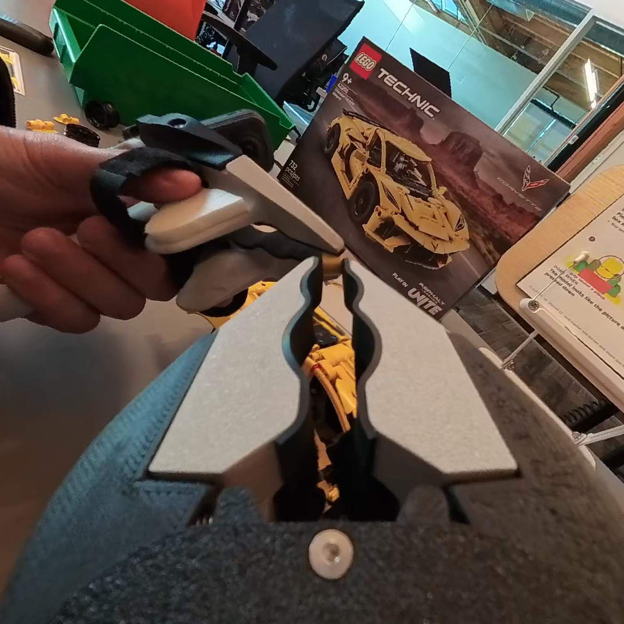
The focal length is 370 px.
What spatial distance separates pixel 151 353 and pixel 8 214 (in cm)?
11.9

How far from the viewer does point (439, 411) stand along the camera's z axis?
2.88 inches

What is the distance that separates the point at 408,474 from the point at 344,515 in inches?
7.09

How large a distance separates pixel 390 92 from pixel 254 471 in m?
0.605

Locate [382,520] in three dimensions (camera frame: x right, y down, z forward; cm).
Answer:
(4.5, 12.7, 22.5)

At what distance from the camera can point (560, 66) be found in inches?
135.50

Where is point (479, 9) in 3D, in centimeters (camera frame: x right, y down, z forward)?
(189.6, -336.8, 385.0)

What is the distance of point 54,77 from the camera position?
488mm

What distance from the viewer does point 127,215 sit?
165 millimetres

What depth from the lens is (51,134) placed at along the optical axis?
0.568 ft

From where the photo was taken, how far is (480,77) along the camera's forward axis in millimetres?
3764

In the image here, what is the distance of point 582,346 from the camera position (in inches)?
15.21

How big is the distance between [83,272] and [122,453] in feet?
0.412

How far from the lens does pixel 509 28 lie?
12.074 ft

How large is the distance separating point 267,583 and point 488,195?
0.542 metres

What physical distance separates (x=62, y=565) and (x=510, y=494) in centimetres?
6.8

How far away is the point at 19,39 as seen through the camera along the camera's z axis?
49.9cm

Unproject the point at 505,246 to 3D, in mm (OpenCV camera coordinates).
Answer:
(270, -91, 484)
